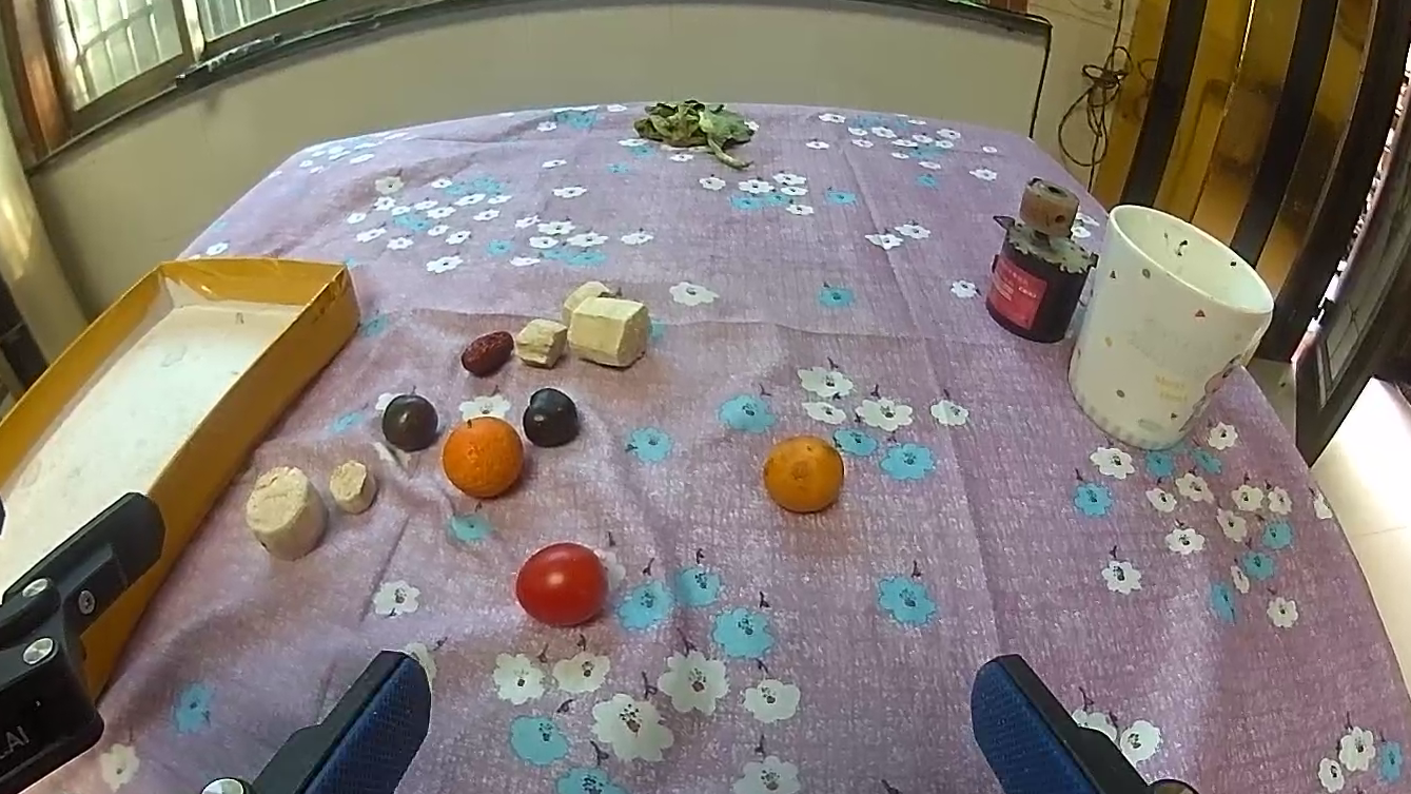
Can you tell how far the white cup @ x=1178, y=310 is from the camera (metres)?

0.226 m

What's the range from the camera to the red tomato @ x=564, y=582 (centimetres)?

21.6 cm

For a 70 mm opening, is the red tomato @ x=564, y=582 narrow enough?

yes

